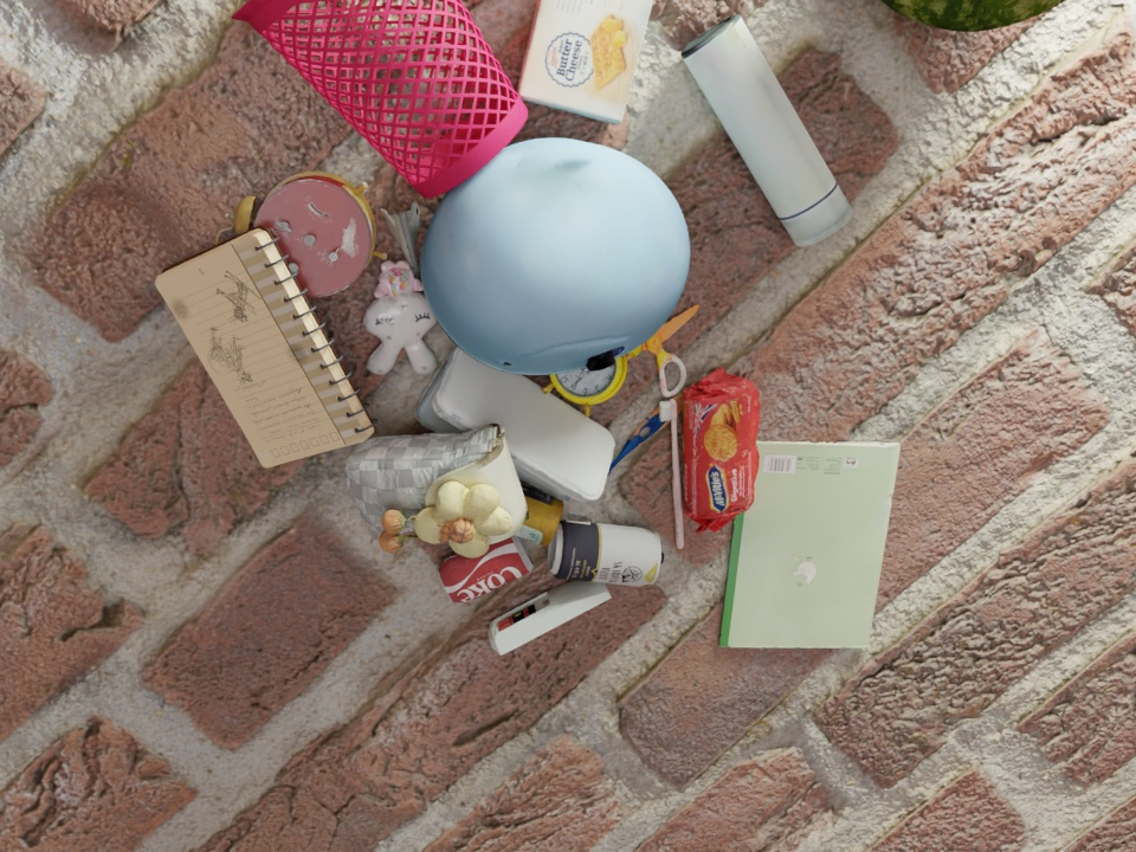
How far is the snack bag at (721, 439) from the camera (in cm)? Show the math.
Edges: (718, 368), (718, 530)
Real size parallel to the image plane ≈ 17.2 cm
Size in pixels = 530 - 368 = 162 px
Focal length ≈ 1090 px
Distance from the camera = focal length × real size / size in pixels = 1090 × 17.2 / 162 = 115.7 cm
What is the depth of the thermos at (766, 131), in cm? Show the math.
Edges: (707, 30), (827, 236)
Real size parallel to the image plane ≈ 23.4 cm
Size in pixels = √((827 - 707)² + (236 - 30)²) = 238 px
Distance from the camera = focal length × real size / size in pixels = 1090 × 23.4 / 238 = 107.2 cm
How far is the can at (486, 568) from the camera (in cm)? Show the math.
Edges: (443, 586), (526, 551)
Real size parallel to the image plane ≈ 9.9 cm
Size in pixels = √((526 - 443)² + (586 - 551)²) = 90 px
Distance from the camera = focal length × real size / size in pixels = 1090 × 9.9 / 90 = 119.9 cm
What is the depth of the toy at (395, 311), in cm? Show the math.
Edges: (384, 260), (386, 374)
Real size parallel to the image plane ≈ 11.5 cm
Size in pixels = √((386 - 384)² + (374 - 260)²) = 114 px
Distance from the camera = focal length × real size / size in pixels = 1090 × 11.5 / 114 = 110.0 cm
